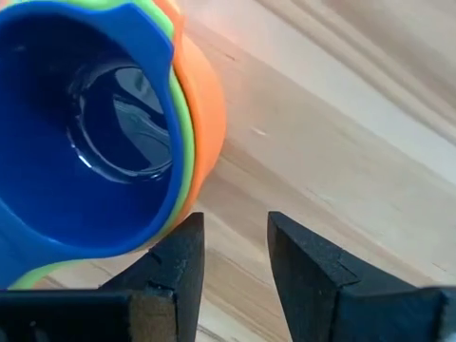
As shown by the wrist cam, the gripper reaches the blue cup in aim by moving up.
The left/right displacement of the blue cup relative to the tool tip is 7.1 centimetres left.
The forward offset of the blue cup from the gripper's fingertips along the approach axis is 3.4 centimetres.
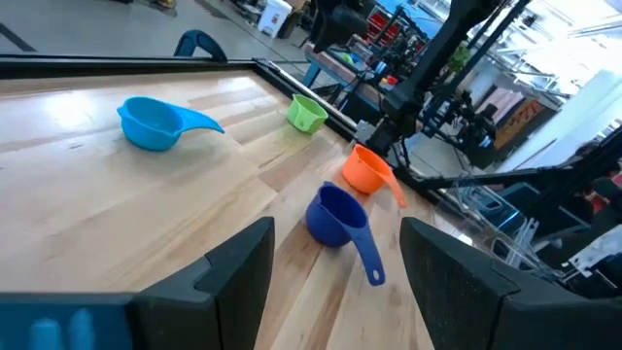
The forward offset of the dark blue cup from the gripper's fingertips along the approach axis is 24.1 centimetres.
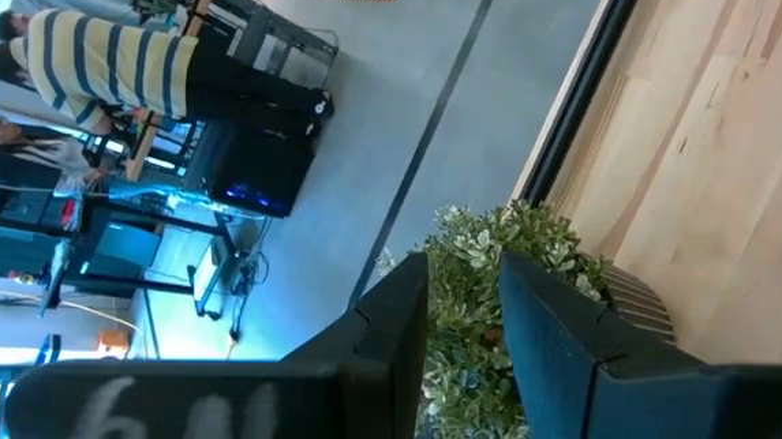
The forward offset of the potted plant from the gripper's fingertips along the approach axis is 7.4 centimetres.
